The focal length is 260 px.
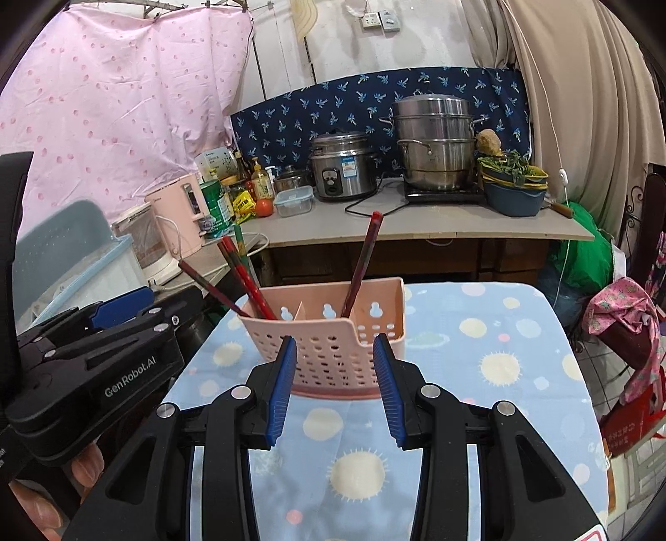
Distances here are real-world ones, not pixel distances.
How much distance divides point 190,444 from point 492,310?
469mm

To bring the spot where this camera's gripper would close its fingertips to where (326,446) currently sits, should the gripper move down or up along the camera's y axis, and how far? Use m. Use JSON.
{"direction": "down", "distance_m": 0.167}

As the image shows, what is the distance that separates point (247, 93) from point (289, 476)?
5.143 ft

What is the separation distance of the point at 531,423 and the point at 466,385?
112 millimetres

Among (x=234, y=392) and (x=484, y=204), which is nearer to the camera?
(x=234, y=392)

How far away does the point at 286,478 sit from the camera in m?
0.235

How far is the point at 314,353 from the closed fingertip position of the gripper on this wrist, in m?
0.161

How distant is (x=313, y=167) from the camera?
93.6 cm

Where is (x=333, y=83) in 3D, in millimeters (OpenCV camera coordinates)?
(-8, -882, 911)

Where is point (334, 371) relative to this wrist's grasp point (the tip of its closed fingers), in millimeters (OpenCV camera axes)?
(-1, 73, 166)

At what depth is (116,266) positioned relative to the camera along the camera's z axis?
372 mm

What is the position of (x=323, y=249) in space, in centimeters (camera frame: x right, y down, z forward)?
(-3.8, -10.0, 86.5)

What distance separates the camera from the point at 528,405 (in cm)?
23.3

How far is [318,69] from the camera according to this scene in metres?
0.965

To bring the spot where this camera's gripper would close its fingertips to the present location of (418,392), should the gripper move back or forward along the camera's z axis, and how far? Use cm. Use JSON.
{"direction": "back", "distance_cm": 5.5}

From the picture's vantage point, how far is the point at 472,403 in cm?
26.8

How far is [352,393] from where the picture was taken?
1.041 feet

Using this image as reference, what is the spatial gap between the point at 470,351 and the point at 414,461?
0.613 ft

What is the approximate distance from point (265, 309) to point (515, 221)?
0.728 m

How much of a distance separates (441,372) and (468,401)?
0.061m

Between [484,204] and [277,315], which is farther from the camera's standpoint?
[484,204]

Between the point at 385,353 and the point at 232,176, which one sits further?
the point at 232,176

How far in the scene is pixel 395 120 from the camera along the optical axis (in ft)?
2.433

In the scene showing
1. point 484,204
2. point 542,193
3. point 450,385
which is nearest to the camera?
point 450,385

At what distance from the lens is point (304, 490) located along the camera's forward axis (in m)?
0.221

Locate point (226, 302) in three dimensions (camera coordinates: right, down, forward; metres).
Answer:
(-0.121, 0.025, 0.269)

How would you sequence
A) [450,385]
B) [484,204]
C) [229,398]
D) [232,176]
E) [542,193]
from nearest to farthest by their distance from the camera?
[229,398] < [450,385] < [542,193] < [484,204] < [232,176]
